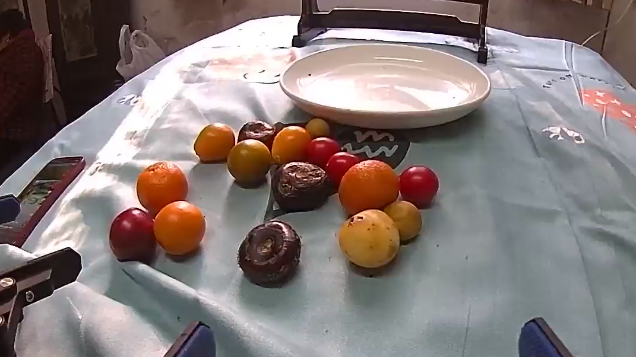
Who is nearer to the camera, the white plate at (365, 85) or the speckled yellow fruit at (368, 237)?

speckled yellow fruit

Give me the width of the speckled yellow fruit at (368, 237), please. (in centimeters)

3.6

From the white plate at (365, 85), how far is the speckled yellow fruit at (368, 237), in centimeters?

30.8

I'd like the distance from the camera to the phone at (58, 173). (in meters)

0.325

